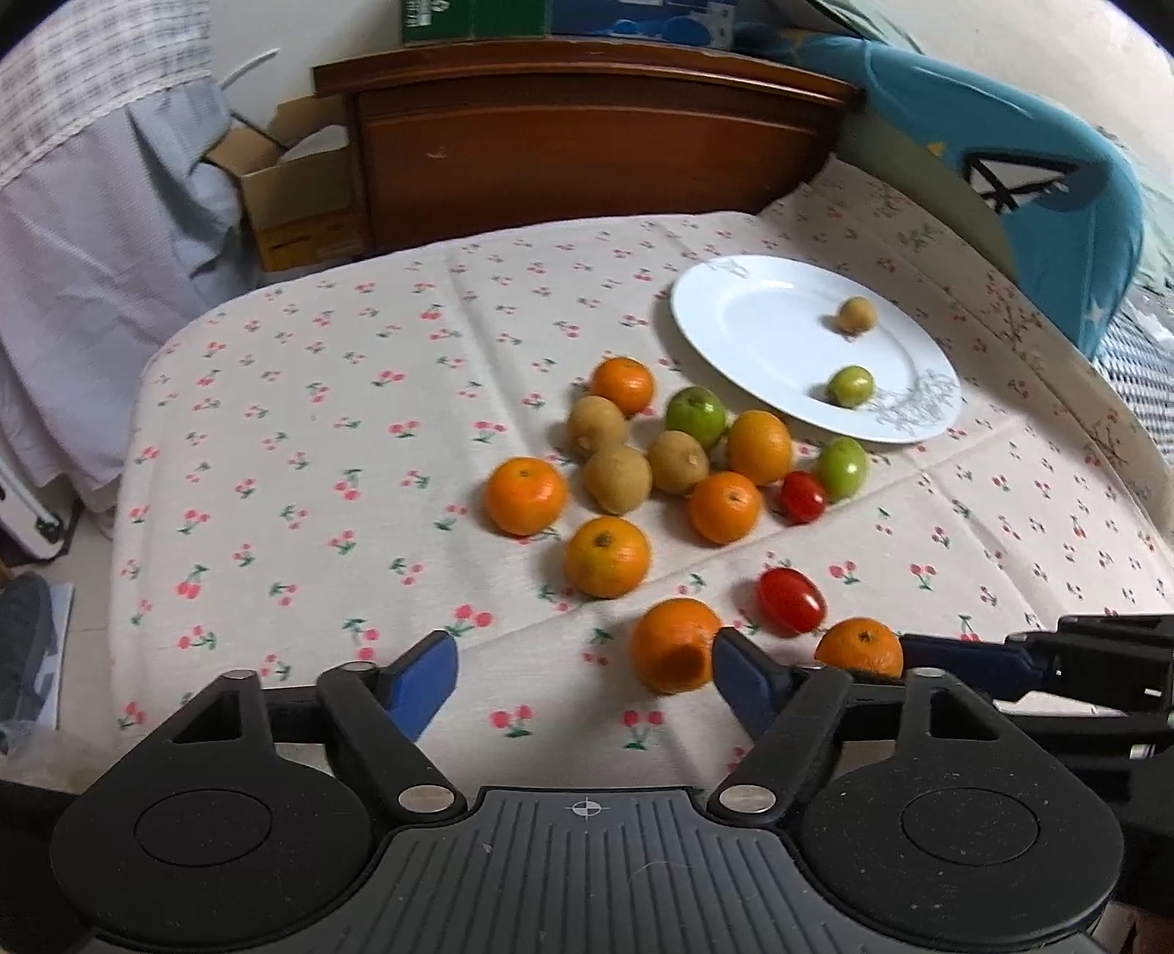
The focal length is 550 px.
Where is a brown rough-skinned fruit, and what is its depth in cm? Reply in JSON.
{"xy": [596, 425], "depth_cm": 24.0}
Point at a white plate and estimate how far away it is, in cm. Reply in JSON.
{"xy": [756, 316], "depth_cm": 34.4}
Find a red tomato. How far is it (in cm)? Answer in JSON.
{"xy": [789, 597], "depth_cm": 19.6}
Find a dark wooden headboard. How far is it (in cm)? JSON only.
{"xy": [491, 133], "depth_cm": 37.1}
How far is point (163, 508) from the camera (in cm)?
21.6
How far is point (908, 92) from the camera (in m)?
0.32
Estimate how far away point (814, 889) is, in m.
0.04
